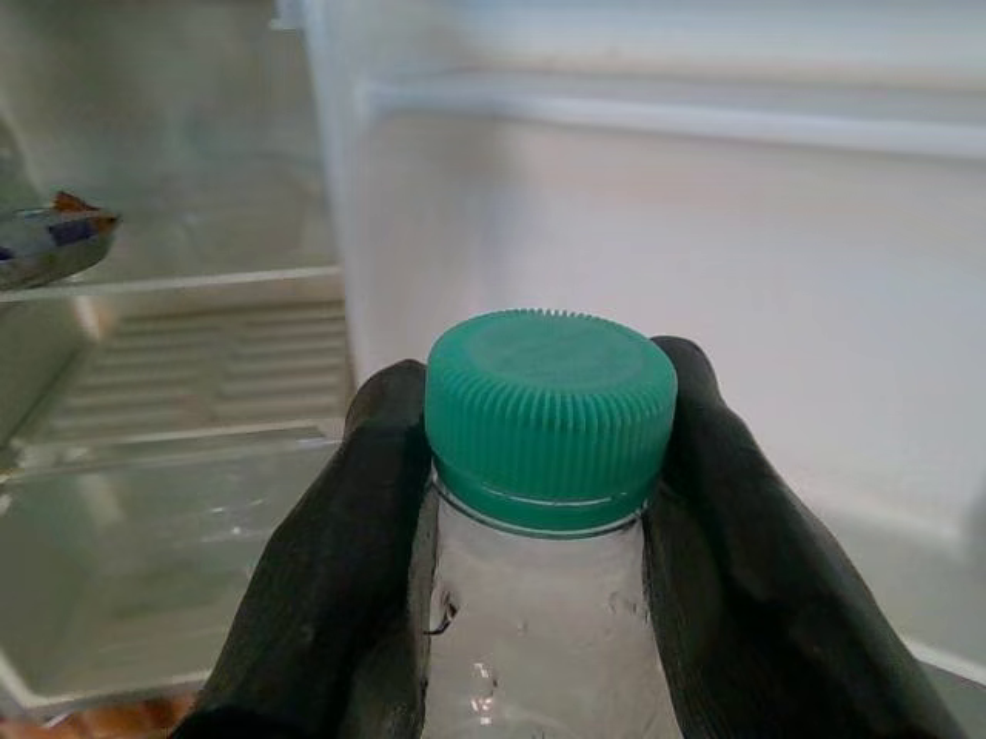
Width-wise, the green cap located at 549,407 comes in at three centimetres.
